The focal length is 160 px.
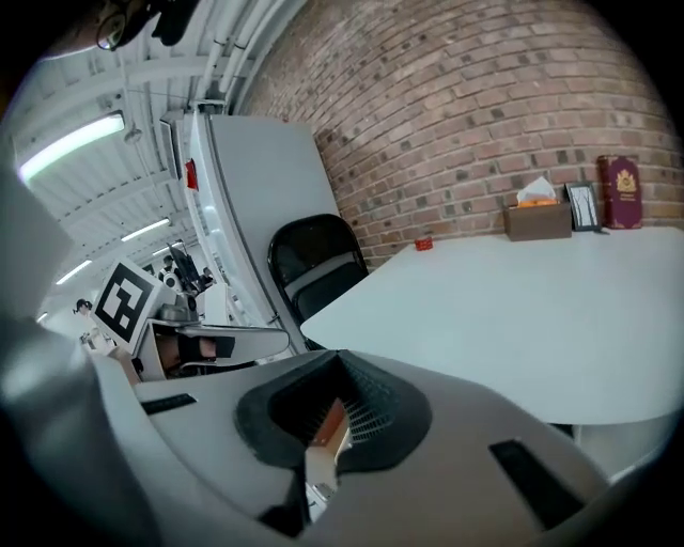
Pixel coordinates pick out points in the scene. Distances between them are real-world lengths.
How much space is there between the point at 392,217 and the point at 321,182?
0.38 meters

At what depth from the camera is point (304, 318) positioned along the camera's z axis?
1.891 feet

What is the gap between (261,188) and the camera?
531mm

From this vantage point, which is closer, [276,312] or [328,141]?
[276,312]

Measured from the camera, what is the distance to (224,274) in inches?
33.29

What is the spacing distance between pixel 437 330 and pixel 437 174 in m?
0.57

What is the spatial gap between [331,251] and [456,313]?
1.732ft

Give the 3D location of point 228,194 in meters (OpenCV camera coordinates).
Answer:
(-0.380, -0.246, 0.452)

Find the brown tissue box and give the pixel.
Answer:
(538, 220)

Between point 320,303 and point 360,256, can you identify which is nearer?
point 320,303

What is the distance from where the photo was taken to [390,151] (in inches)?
22.70

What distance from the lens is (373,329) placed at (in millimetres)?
259

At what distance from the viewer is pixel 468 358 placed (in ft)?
0.48

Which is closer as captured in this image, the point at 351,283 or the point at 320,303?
the point at 320,303

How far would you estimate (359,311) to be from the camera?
325 mm

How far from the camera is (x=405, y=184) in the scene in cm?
60.2

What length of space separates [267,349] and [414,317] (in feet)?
0.72

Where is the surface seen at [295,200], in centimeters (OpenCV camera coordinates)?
(-19.3, -28.3, 63.2)
